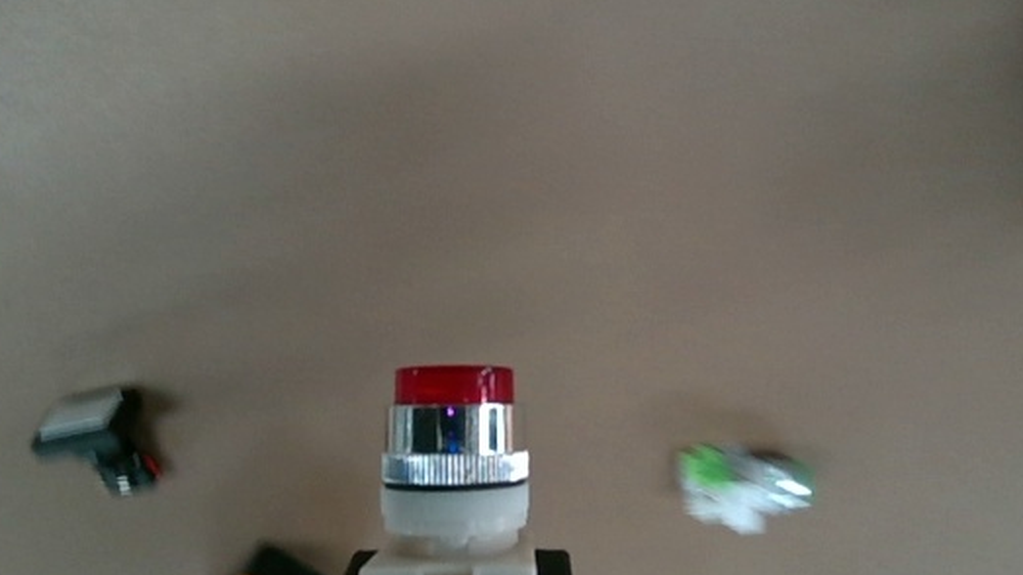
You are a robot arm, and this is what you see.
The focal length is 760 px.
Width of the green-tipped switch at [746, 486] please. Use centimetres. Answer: roughly 4.5 cm
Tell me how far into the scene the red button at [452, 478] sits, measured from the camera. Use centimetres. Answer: roughly 14.0 cm
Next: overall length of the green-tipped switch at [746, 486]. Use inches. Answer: roughly 2.8 in
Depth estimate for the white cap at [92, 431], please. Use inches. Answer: roughly 15.4 in
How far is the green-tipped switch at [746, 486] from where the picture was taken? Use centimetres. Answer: roughly 39.4 cm
